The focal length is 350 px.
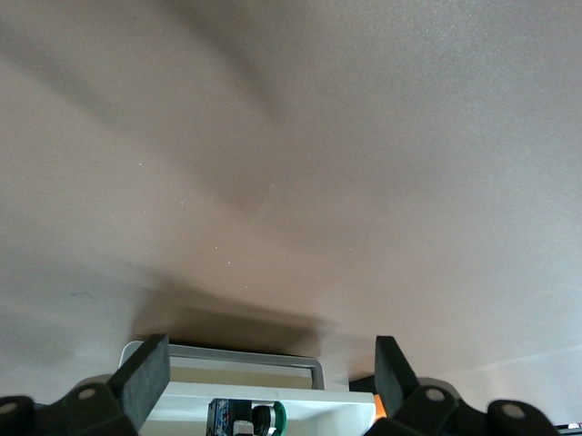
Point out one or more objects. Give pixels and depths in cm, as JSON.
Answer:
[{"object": "button", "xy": [247, 418], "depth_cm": 37.5}]

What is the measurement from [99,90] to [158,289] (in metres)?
0.224

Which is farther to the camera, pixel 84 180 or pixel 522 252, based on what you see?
pixel 522 252

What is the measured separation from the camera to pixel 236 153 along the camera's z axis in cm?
22.3

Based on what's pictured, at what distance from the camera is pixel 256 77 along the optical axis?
0.184 metres

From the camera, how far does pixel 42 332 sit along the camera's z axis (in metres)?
0.437

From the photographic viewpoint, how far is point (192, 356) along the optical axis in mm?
467

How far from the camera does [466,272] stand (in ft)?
1.145

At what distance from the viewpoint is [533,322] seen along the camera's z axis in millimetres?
452

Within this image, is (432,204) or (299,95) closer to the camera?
(299,95)

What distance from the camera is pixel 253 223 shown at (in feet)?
0.917

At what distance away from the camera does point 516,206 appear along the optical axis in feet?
0.891

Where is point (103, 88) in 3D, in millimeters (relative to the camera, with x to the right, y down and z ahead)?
(-102, -71, 186)

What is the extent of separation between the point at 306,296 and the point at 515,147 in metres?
0.239

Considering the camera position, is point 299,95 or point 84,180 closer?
point 299,95

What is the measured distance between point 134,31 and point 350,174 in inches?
5.86

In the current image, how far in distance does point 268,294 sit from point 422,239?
0.546 feet

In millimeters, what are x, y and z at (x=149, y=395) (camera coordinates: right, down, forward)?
(-54, 66, 132)
